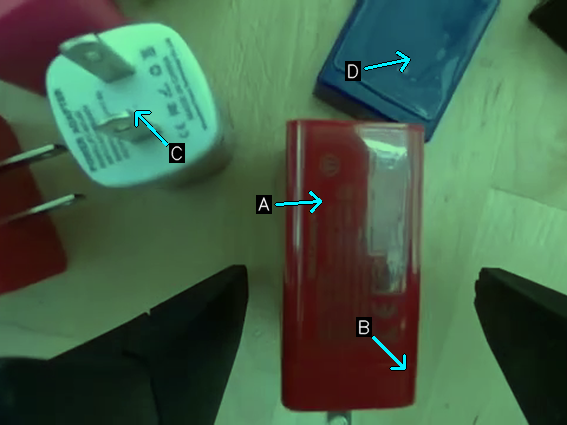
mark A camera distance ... 7.6 centimeters
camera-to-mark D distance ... 9.6 centimeters
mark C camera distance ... 8.0 centimeters
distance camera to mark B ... 7.7 centimeters
